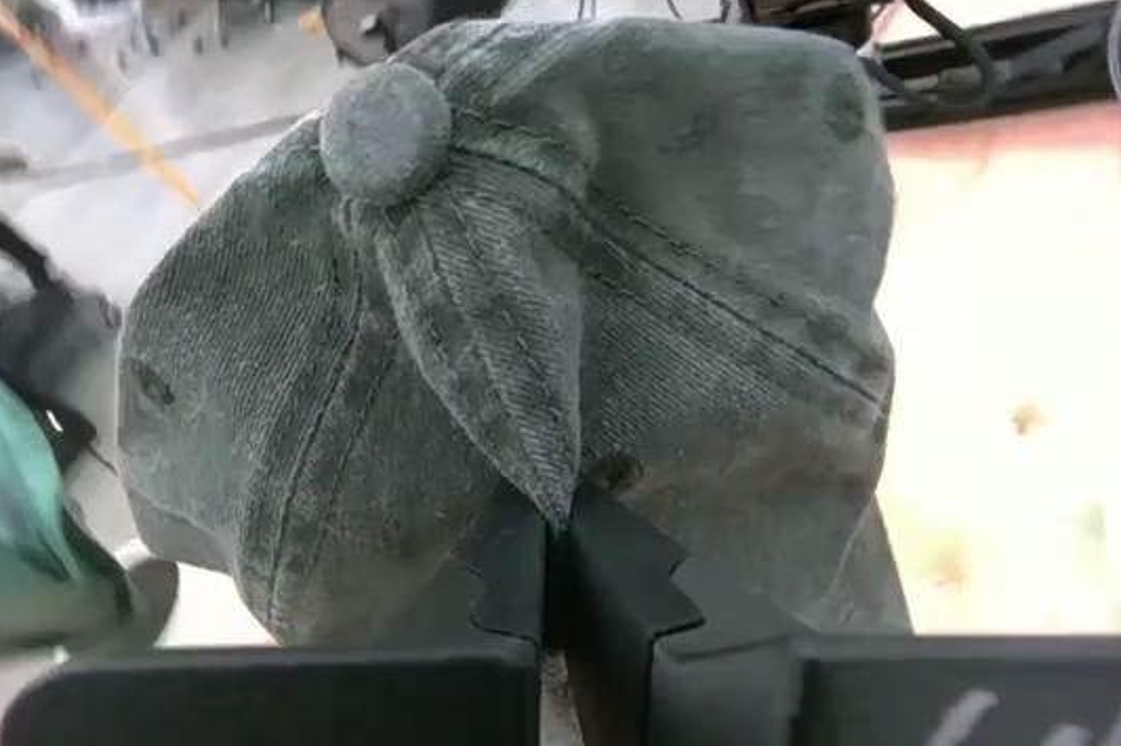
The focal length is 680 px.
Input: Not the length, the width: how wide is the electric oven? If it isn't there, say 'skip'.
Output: skip
